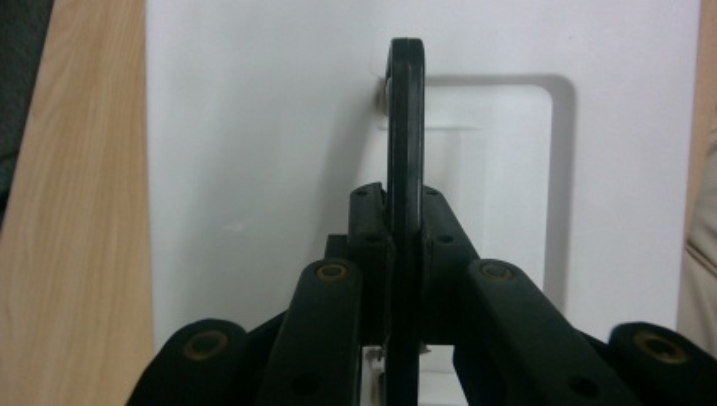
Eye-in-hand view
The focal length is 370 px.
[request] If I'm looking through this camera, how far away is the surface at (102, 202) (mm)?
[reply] about 350 millimeters
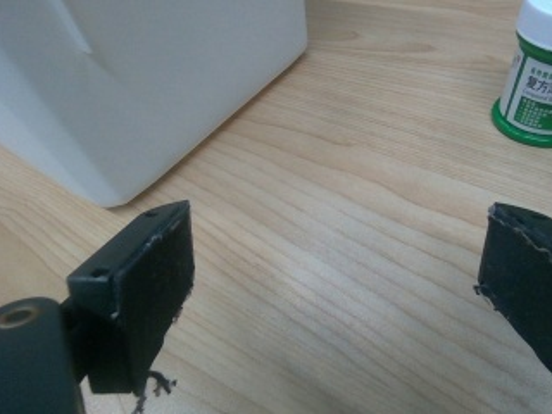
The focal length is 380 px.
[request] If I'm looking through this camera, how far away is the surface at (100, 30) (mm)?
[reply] about 130 millimeters
